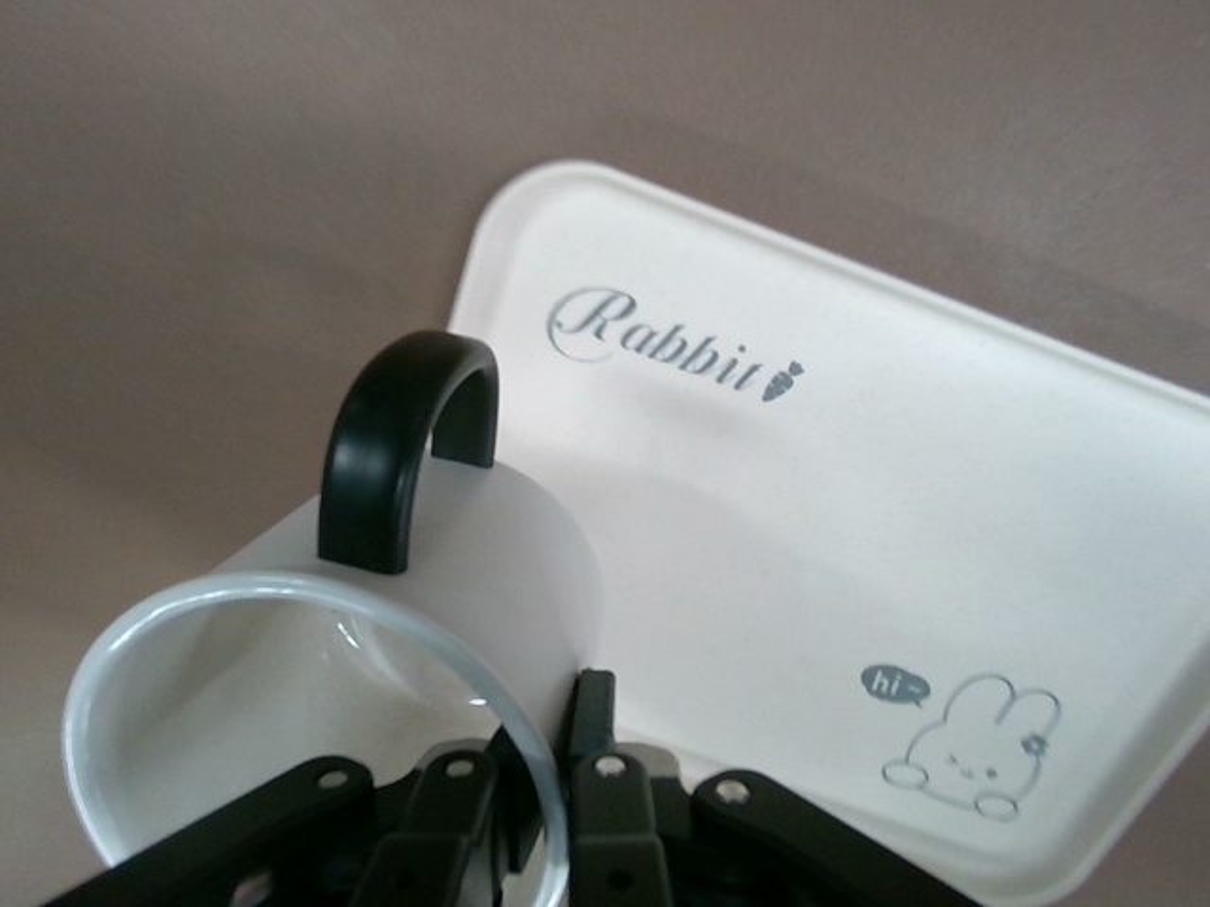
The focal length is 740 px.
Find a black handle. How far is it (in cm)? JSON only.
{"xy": [435, 382], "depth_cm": 13.3}
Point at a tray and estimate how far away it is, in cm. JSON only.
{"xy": [897, 528], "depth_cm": 26.1}
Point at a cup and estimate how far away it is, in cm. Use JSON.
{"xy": [435, 622], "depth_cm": 12.3}
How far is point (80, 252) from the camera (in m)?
0.257
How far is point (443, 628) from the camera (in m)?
0.123
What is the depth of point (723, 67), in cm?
22.2
